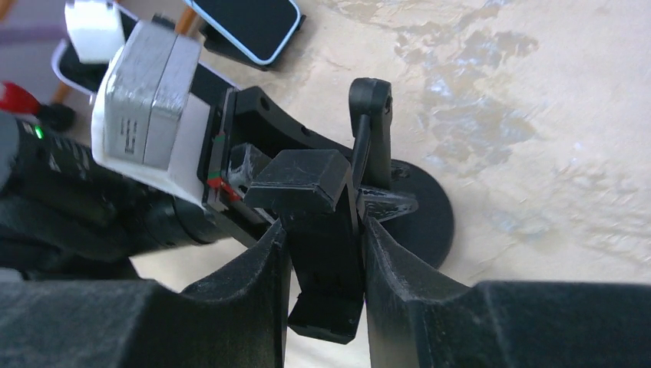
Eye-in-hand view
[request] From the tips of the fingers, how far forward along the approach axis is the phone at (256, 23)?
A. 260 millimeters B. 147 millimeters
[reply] A
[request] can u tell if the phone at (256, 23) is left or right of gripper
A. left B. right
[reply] A
